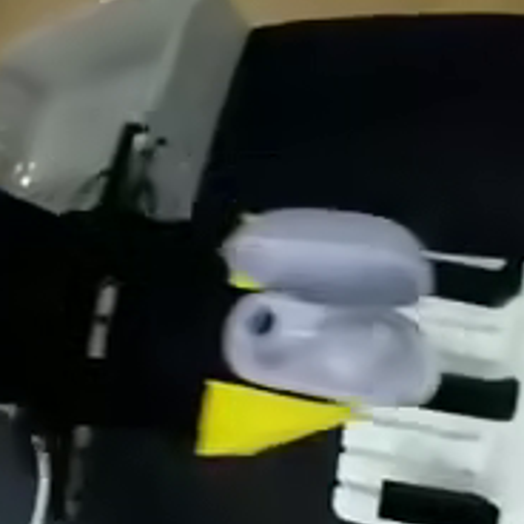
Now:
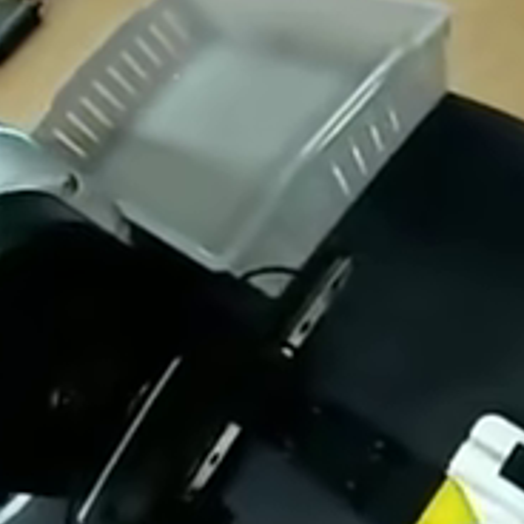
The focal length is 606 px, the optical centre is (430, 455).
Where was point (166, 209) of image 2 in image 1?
hidden
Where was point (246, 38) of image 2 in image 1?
[74, 76]
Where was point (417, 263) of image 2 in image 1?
[279, 169]
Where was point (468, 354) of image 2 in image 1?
hidden
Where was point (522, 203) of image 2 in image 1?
[346, 80]
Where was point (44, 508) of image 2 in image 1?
out of view
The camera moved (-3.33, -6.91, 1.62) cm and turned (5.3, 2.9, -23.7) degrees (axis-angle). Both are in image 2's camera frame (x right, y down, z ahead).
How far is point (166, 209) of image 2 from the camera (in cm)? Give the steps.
In image 1: hidden, so can't triangulate
Depth ≈ 43.4 cm
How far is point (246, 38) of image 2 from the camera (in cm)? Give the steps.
In image 1: (74, 76)
Lens distortion: too large to triangulate
Depth ≈ 45.2 cm
